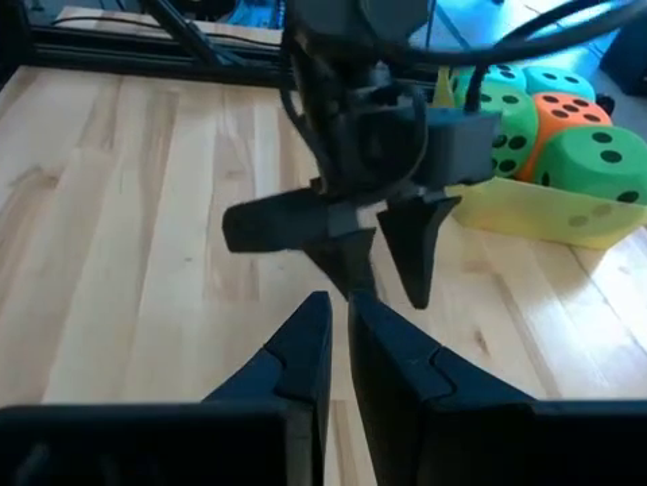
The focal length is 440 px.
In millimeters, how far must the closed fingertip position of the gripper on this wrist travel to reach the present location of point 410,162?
137

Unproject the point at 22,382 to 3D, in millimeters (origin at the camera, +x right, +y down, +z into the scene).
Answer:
(-185, 86, 261)

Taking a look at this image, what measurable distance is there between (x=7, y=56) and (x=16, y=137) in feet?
0.456

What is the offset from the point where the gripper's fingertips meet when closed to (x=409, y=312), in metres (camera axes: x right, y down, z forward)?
(0.062, 0.037, 0.246)

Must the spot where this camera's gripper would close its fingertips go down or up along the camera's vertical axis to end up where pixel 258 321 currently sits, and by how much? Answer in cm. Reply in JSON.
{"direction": "down", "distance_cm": 4.0}

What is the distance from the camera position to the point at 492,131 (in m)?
0.232

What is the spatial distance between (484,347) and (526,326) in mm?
50

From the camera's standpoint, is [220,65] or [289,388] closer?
[289,388]

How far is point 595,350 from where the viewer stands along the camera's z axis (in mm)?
363

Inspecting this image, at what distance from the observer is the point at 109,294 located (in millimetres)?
314

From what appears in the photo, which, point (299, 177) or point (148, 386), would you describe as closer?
point (148, 386)

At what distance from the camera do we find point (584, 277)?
421 millimetres

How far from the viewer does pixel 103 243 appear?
34.5 cm

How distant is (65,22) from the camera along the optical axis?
1.856ft

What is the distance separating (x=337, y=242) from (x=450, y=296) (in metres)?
0.175

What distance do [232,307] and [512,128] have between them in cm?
32.0

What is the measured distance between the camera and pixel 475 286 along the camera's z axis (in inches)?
15.24

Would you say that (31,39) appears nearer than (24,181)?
No

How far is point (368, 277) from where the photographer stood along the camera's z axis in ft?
0.885

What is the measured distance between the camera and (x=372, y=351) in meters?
0.085

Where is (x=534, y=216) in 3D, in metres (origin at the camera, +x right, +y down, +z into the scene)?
(0.197, -0.025, 0.419)

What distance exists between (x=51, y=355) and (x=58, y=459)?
29.3 cm

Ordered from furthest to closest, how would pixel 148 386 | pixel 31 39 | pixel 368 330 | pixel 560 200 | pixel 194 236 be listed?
pixel 31 39, pixel 560 200, pixel 194 236, pixel 148 386, pixel 368 330

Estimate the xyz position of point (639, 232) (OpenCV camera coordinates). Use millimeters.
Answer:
(342, -11, 488)

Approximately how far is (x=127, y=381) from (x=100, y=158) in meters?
0.235

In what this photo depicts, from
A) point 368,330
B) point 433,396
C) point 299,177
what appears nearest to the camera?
point 433,396

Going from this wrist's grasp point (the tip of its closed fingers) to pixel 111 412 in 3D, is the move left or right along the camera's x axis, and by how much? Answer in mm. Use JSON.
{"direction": "left", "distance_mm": 23}
